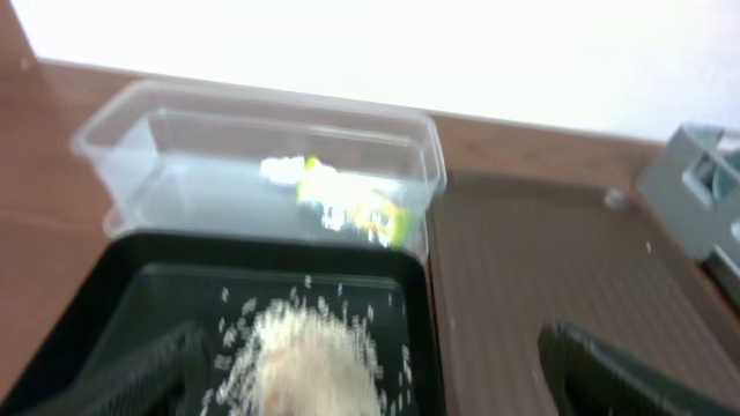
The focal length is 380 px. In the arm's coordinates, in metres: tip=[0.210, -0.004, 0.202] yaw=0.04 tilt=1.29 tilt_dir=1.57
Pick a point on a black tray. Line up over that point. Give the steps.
Black tray: at (163, 273)
Spot straight below the gripper: below the image
Error right in the image ~ -0.164 m
Error up in the image ~ 0.166 m
Image right, in the arm's axes = (cos(yaw), sin(yaw)) = (cos(0.04), sin(0.04)) = (0.999, 0.040)
Image up, in the arm's axes = (-sin(yaw), cos(yaw)) = (-0.040, 0.999)
Move = error right * image right + error up * image up = -0.164 * (0.999, 0.040) + 0.166 * (-0.040, 0.999) = (-0.170, 0.159) m
New position = tip + move = (0.210, -0.004) + (-0.170, 0.159) = (0.040, 0.155) m
Distance to move = sqrt((-0.170)**2 + 0.159**2) = 0.233 m
Lined up before the move (within 0.02 m)? 0.233 >= 0.02, so no
